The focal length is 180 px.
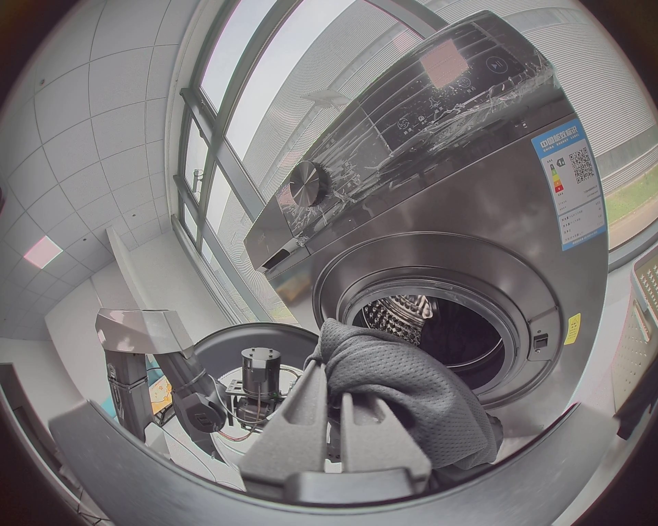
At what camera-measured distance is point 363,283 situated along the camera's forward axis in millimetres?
274

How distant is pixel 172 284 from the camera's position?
9.327 feet

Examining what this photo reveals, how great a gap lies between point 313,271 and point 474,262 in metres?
0.245

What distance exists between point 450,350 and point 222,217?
8.046 ft

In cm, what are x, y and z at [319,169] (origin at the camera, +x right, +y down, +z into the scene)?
(-1.3, -11.7, 20.9)

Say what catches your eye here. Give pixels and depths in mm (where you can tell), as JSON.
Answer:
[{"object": "garment", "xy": [411, 390]}, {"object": "washing machine", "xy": [480, 199], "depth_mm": 128}]

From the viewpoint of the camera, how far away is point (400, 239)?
0.199 m

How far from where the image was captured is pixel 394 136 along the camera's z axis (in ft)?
0.460

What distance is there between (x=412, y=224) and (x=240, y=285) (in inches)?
106.32

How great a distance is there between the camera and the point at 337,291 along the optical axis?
31.8 cm

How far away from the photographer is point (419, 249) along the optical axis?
0.193 meters

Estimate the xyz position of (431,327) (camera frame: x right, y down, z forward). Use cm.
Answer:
(32.5, 20.6, 49.8)

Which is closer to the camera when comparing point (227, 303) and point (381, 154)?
point (381, 154)

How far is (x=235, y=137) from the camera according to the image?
1.209 metres

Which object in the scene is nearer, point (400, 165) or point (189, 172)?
point (400, 165)

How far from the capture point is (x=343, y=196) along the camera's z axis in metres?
0.200

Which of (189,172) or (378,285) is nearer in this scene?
(378,285)

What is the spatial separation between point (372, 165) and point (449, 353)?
0.492 metres
